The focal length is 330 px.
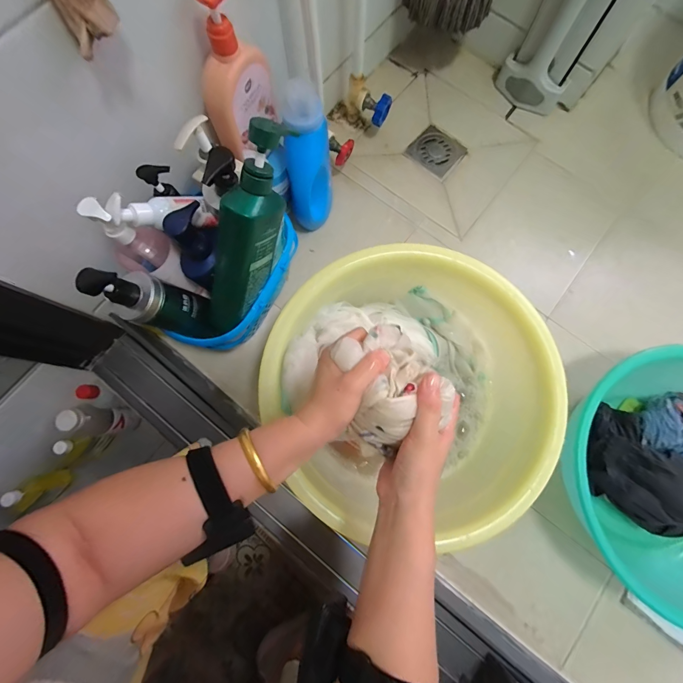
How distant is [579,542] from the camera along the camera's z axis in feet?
1.78

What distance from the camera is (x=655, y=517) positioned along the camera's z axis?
0.49m

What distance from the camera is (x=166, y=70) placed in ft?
1.31

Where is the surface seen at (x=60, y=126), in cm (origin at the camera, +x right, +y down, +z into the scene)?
(-30.7, -23.5, 36.3)

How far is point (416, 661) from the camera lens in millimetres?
241

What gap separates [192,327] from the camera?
49.9 centimetres

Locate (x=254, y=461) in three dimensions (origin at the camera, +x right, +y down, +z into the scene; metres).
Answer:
(-0.080, 0.110, 0.303)

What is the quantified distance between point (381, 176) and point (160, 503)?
0.67 metres

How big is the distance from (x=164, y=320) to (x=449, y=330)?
0.43 meters

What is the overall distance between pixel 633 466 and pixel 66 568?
68.0 cm

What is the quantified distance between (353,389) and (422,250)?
0.824ft

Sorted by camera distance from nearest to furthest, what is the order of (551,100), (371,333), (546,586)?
(371,333), (546,586), (551,100)

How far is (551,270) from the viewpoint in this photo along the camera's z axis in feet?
2.12

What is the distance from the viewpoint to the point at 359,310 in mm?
502

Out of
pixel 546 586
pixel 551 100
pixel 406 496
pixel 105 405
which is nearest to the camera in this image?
pixel 406 496

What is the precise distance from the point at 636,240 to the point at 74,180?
3.066 ft

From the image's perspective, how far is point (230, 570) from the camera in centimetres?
70.3

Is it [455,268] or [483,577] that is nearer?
[455,268]

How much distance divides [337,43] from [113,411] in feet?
2.62

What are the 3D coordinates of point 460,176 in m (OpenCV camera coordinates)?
(0.247, -0.344, 0.692)

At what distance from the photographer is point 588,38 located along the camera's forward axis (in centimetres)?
59.2

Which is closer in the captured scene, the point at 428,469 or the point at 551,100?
the point at 428,469

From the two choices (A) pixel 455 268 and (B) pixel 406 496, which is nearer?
(B) pixel 406 496
